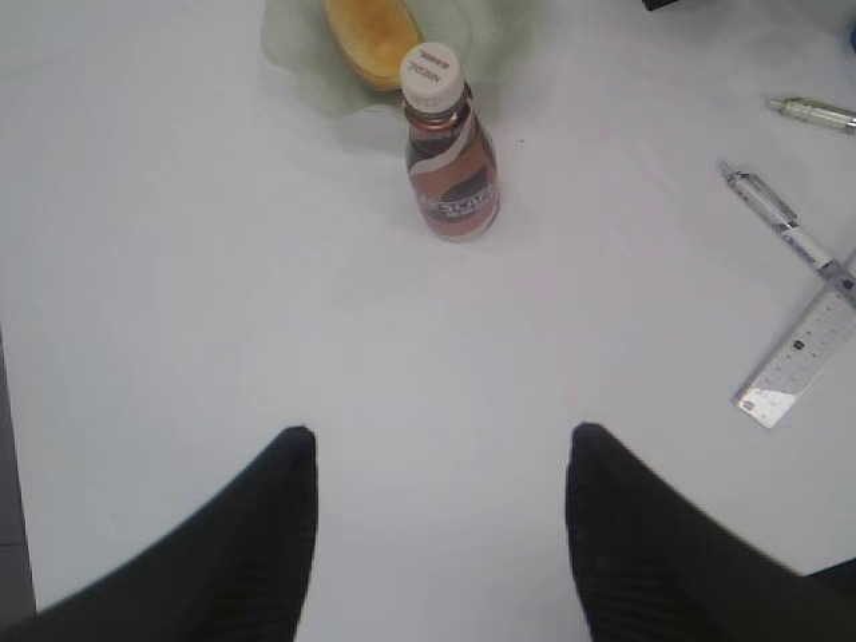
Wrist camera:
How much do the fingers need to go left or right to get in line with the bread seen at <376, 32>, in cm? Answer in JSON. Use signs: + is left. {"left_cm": 4.2}
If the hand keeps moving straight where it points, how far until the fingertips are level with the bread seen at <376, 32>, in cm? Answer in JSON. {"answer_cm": 40.1}
